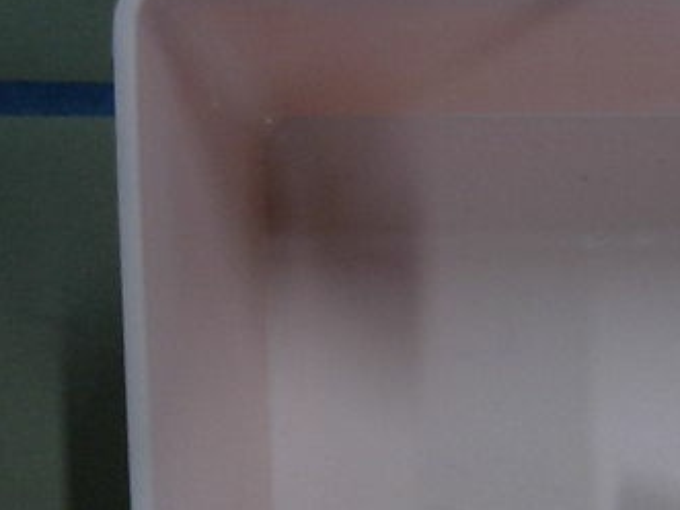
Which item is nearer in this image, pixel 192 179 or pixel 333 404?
pixel 192 179

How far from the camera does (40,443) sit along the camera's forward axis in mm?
309

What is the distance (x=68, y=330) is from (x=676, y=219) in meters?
0.195

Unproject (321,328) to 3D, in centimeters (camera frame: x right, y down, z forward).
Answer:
(-0.6, 2.3, 30.4)

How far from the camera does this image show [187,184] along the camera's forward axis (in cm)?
24.1

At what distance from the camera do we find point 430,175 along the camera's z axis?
304 mm

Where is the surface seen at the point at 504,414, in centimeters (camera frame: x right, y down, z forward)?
(5.2, 5.0, 29.8)

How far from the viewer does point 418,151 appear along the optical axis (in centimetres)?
30.4

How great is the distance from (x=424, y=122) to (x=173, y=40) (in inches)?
3.90

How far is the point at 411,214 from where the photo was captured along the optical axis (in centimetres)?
30.3

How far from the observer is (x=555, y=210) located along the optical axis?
0.299 metres

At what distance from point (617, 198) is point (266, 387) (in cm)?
12.6

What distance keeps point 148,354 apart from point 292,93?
0.353 ft

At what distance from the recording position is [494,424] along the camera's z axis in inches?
11.72

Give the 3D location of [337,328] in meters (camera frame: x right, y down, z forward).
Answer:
(-0.001, 0.023, 0.304)

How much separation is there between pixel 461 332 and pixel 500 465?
4.4 cm

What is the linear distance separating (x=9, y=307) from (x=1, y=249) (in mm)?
18

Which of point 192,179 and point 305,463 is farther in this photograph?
point 305,463

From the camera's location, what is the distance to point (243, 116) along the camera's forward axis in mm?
291

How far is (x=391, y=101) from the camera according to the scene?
29.4cm
